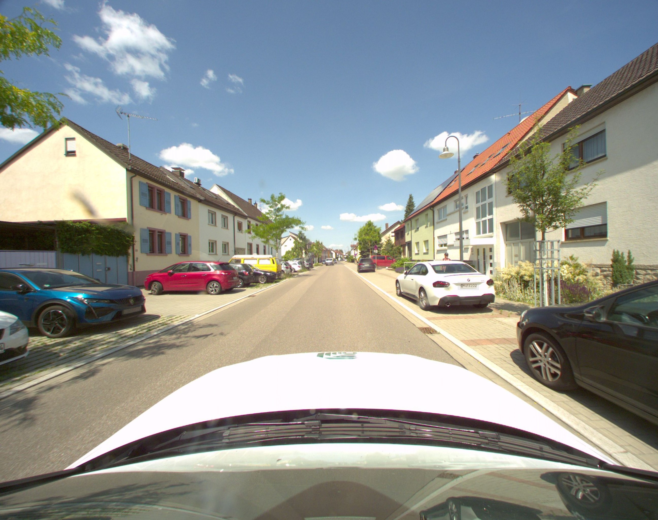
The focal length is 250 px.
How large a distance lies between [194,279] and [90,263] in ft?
18.0

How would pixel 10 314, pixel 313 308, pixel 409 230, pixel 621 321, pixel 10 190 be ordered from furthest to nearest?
1. pixel 409 230
2. pixel 10 190
3. pixel 313 308
4. pixel 10 314
5. pixel 621 321

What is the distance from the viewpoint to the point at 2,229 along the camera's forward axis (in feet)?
31.6

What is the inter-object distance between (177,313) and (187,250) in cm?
1441

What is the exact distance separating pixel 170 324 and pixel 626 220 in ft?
47.9

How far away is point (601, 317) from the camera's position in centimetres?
226

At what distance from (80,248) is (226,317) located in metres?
10.5

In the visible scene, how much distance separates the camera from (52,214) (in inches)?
575

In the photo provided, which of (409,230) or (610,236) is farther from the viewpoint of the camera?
(409,230)

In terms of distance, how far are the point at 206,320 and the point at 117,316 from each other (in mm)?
1925

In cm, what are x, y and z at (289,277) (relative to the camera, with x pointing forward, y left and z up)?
(2216, 401, -167)

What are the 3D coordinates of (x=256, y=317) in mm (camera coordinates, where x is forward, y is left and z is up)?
(6828, 2147, -1618)

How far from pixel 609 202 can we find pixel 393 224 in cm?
5840

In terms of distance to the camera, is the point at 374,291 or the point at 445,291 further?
the point at 374,291

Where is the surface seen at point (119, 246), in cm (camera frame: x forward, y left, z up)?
(1373, 1195, 65)

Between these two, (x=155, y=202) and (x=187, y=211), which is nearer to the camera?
(x=155, y=202)

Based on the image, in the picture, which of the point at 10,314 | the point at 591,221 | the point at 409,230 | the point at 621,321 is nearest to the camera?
the point at 621,321

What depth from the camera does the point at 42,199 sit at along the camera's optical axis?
14681mm

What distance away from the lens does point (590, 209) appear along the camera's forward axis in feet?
31.6

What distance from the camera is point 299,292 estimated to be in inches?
464

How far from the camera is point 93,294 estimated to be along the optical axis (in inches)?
219

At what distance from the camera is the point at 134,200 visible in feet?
48.9

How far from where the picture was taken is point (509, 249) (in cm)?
1452
